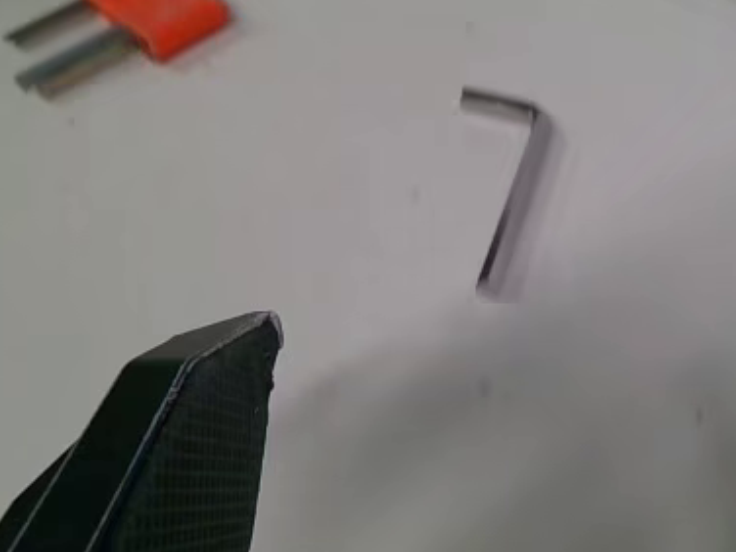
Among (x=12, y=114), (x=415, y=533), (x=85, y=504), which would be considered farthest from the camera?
(x=12, y=114)

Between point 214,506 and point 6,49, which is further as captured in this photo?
point 6,49

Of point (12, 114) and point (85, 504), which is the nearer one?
point (85, 504)

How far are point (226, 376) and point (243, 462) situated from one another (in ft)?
0.035

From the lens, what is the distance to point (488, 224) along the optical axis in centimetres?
19.4

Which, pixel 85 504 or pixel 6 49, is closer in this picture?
pixel 85 504

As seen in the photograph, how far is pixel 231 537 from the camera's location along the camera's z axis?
0.082m

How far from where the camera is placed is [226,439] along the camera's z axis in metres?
0.083

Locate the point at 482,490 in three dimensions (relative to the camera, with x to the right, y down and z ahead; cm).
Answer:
(2.2, 4.1, 14.3)

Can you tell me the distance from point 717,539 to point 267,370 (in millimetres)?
86

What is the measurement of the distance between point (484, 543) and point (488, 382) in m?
0.036

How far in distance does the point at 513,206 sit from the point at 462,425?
6.8 centimetres

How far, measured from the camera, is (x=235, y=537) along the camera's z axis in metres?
0.084

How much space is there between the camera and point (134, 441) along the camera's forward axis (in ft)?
0.228

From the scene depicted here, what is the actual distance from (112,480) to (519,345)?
0.115 m

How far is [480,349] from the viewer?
16.8cm

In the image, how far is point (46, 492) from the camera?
0.218ft

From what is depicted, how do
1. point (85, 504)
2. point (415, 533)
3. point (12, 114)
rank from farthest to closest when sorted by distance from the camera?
1. point (12, 114)
2. point (415, 533)
3. point (85, 504)

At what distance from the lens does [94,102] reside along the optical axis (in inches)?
9.47

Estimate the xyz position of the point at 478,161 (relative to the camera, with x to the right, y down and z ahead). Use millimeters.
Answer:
(31, -31, 210)

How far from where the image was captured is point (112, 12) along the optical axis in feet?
0.854

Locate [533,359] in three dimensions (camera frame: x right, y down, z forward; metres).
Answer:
(0.036, 0.018, 0.165)

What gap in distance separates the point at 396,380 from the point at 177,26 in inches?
5.94
